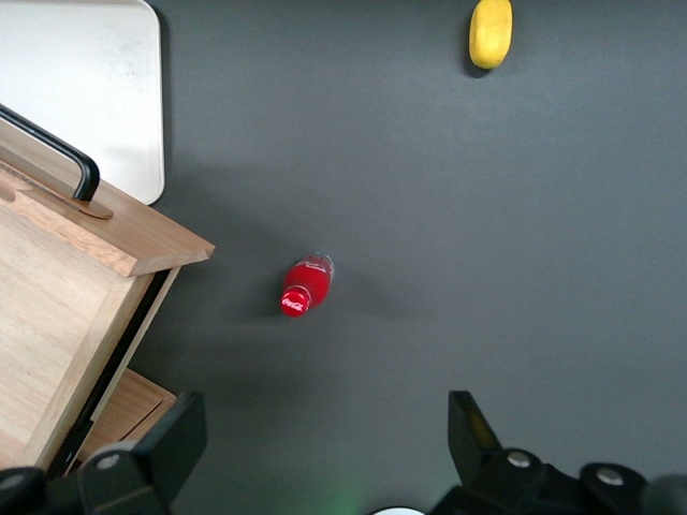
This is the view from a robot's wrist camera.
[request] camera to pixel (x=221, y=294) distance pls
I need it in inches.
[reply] 23.9 inches
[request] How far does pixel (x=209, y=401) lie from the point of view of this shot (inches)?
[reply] 24.9 inches
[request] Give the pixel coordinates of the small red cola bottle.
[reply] (x=306, y=288)
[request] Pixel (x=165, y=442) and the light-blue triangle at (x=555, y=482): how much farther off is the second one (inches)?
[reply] Not visible
